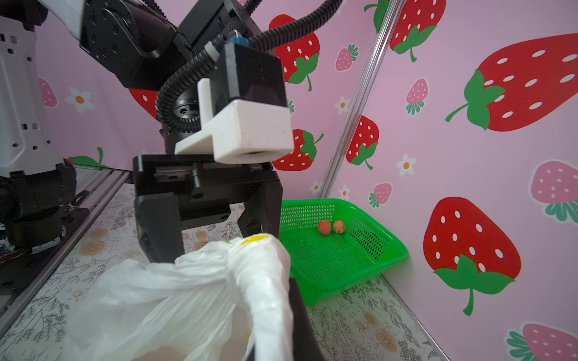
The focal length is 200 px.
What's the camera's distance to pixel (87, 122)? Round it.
About 0.57 meters.
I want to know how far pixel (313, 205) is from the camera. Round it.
0.63 meters or so.
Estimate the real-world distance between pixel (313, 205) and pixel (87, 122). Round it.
Roughly 0.69 meters in a straight line.
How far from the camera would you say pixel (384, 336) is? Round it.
That's 0.41 meters.
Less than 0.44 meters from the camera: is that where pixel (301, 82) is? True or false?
False
